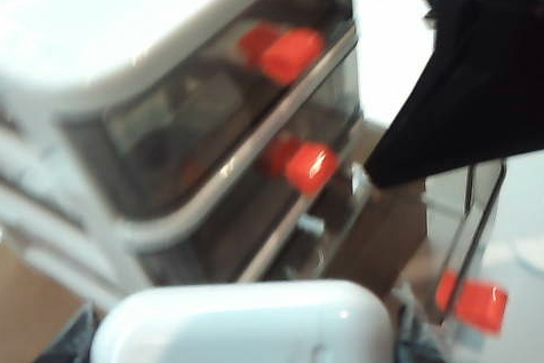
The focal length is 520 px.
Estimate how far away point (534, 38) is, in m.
0.179
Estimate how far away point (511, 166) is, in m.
0.399
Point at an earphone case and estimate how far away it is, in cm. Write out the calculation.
Pixel: (245, 342)
Opposite edges: (94, 338), (394, 338)
Apparent size = 394 - 94 = 300 px
True size ≈ 5.0 cm
Distance from the camera = focal length × true size / apparent size = 520 × 5.0 / 300 = 8.7 cm
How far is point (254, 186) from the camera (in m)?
0.193
